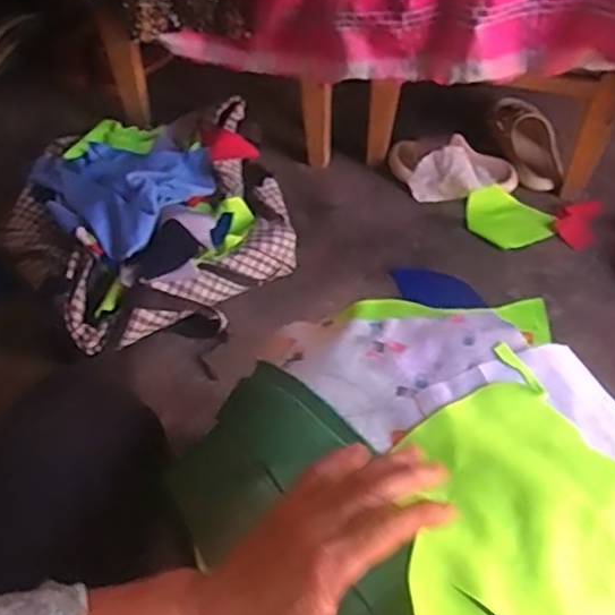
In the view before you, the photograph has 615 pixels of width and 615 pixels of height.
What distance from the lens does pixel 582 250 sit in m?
1.14

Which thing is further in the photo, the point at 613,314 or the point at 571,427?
the point at 613,314

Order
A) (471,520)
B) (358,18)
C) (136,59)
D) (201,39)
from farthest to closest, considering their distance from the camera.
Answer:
(136,59) → (201,39) → (358,18) → (471,520)

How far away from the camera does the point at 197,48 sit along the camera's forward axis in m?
1.02

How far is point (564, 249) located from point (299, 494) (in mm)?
894

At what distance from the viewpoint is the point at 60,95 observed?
4.295ft

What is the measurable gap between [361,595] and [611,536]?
0.551ft

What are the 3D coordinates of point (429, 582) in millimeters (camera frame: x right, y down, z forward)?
(76, 170, 410)

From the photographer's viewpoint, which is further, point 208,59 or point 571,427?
point 208,59

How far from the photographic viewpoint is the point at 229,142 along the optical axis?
111.9 centimetres

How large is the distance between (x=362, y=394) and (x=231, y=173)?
2.283 feet

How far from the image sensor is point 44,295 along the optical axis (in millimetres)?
981

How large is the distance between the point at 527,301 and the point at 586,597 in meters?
0.72

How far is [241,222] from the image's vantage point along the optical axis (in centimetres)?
110.2

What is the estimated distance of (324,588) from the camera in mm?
348

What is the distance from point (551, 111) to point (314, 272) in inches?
22.40

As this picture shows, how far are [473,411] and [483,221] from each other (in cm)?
75.6

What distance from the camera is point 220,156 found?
111.9 cm

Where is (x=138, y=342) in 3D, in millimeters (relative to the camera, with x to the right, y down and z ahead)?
(-260, 54, 1028)

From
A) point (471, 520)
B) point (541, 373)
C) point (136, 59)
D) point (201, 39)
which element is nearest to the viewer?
point (471, 520)

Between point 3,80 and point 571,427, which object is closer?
point 571,427

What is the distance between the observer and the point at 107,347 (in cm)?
100.1

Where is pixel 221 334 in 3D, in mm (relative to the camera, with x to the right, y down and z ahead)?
(-134, 42, 1039)
